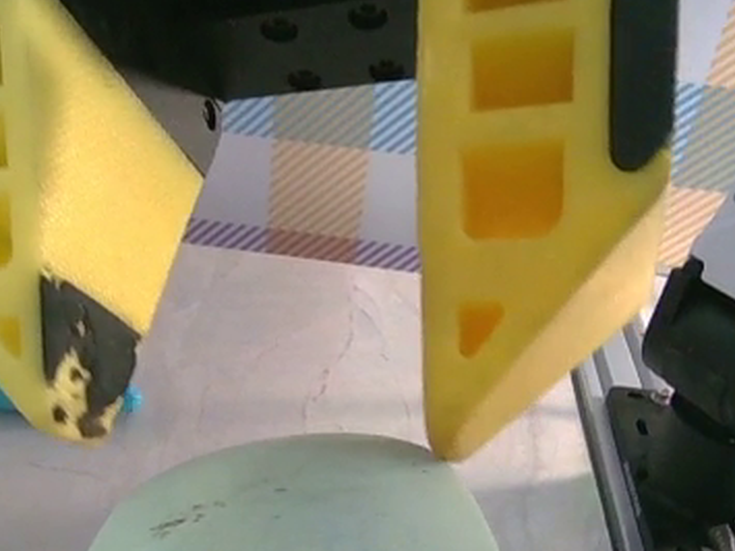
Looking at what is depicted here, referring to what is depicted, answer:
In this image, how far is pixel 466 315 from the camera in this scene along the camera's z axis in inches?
3.48

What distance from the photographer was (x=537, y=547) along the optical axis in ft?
1.445

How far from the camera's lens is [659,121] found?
0.273 ft

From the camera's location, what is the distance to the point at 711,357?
407 millimetres

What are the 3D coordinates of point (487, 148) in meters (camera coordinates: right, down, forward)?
(0.012, -0.013, 0.088)

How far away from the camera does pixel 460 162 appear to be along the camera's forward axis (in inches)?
3.48

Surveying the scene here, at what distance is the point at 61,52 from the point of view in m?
0.108

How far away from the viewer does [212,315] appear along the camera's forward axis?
1.987 feet

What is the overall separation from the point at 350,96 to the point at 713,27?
290 mm

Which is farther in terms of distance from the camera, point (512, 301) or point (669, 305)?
point (669, 305)

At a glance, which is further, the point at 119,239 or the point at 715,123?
the point at 715,123

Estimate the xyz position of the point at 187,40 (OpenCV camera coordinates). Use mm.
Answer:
(-33, -42, 147)

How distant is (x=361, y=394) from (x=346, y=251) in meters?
0.261

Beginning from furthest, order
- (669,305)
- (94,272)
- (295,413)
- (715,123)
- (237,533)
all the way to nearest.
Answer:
(715,123) → (295,413) → (669,305) → (94,272) → (237,533)

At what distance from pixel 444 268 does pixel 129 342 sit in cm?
5.5

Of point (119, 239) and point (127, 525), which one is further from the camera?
point (119, 239)

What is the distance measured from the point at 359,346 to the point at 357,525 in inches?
20.51

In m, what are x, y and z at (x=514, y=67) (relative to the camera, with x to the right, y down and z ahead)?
(0.016, -0.022, 0.091)

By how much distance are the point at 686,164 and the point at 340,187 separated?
0.297 m

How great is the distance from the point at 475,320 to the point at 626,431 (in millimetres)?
470

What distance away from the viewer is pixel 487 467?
49.3cm

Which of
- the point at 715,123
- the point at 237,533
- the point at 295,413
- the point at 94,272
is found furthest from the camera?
the point at 715,123

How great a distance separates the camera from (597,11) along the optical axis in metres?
0.085
